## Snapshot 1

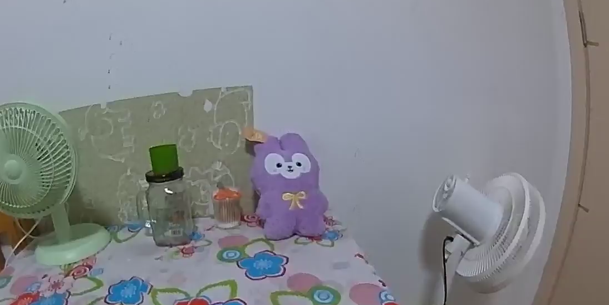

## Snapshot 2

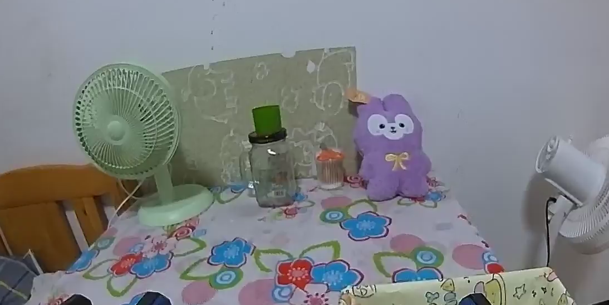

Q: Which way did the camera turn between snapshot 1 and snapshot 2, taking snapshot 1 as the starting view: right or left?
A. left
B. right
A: A
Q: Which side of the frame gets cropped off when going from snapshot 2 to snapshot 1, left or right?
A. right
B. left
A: B
